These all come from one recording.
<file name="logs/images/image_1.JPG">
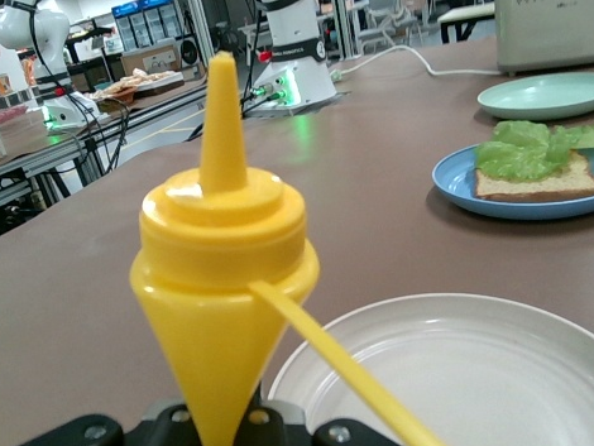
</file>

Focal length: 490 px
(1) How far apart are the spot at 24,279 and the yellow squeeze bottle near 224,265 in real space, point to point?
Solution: 57.4 centimetres
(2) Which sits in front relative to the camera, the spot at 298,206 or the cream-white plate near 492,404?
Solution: The spot at 298,206
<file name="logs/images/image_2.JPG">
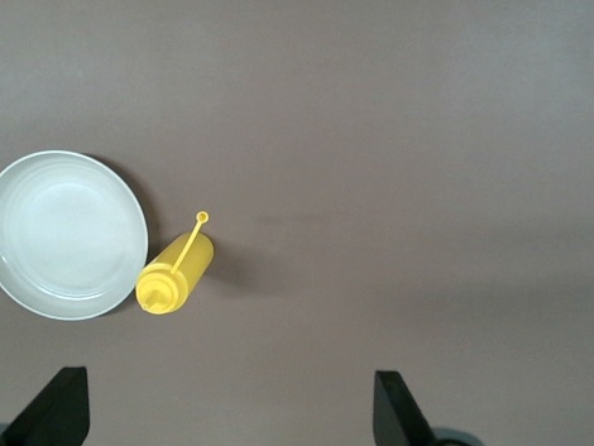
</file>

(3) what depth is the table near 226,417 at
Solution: 60.8 centimetres
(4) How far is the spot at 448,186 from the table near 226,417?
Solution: 38.3 centimetres
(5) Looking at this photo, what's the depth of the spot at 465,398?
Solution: 60.1 centimetres
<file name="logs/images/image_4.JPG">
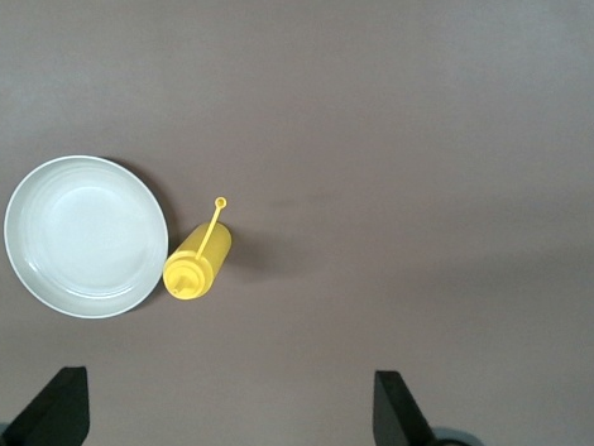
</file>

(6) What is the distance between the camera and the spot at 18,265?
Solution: 56.7 centimetres
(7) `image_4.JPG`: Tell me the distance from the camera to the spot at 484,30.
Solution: 53.8 centimetres
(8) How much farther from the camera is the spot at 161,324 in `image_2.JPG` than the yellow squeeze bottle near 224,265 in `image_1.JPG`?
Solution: 48.7 centimetres
